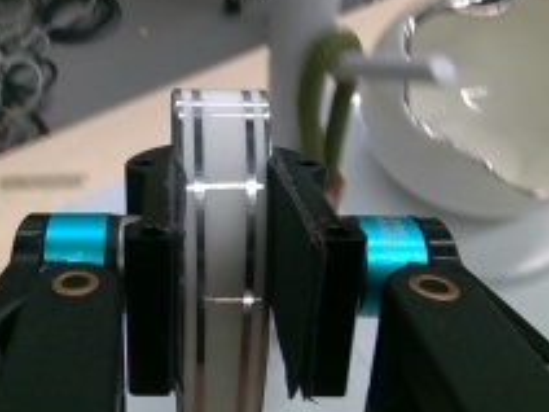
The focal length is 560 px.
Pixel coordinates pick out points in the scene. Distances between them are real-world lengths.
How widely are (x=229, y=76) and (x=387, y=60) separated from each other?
0.325 metres

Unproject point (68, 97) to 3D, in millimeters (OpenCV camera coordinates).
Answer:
(-507, -268, 1315)

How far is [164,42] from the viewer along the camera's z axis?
141.9 cm

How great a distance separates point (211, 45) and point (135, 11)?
259 millimetres

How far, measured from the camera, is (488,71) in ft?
1.226

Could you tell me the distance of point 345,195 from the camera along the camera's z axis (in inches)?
14.48

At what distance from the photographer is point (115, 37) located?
142.8 cm

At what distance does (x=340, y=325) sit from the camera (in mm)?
77

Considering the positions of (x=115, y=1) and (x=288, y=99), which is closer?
(x=288, y=99)

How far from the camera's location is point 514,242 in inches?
13.97

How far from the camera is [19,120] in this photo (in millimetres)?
1252

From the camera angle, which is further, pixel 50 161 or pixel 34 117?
pixel 34 117

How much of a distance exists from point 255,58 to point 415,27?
0.188 m

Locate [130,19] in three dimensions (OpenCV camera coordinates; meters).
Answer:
(-0.390, -0.510, 1.466)

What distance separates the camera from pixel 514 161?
377mm

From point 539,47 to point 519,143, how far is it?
0.191ft

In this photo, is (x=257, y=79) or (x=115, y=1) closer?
(x=257, y=79)
